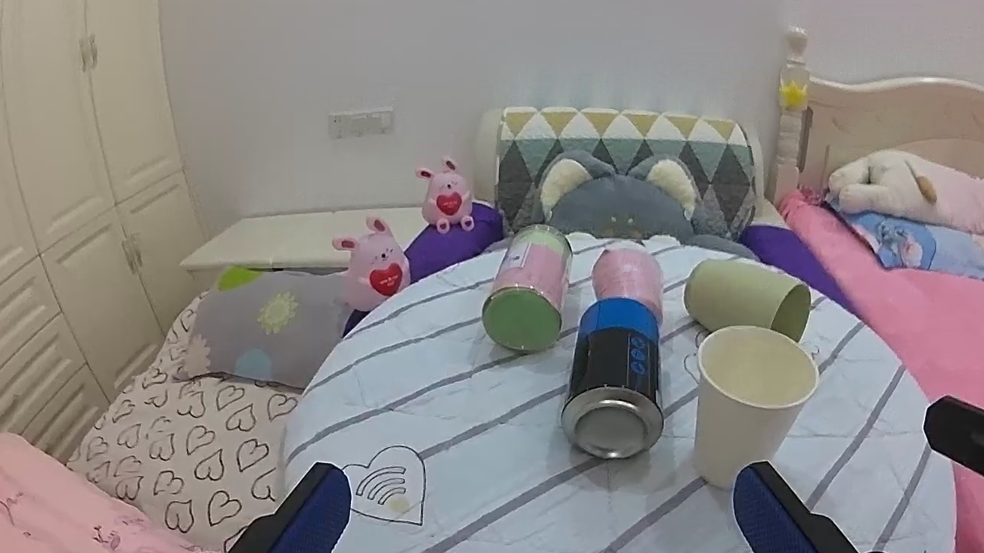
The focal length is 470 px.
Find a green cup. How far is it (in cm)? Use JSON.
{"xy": [748, 296], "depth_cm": 35.8}
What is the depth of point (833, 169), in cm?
112.3
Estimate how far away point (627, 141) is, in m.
1.09
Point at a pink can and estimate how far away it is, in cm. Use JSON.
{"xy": [531, 296], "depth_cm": 36.9}
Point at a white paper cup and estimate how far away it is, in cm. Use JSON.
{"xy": [754, 410], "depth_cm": 21.9}
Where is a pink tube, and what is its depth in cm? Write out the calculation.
Pixel: (627, 278)
Edge pixels: (594, 265), (662, 288)
Size in the image = sqrt((662 - 594)^2 + (288 - 265)^2) = 72 px
Actual size ≈ 6.5 cm
Depth = focal length * actual size / size in the image = 470 * 6.5 / 72 = 42.4 cm
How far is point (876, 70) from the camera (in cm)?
93.9
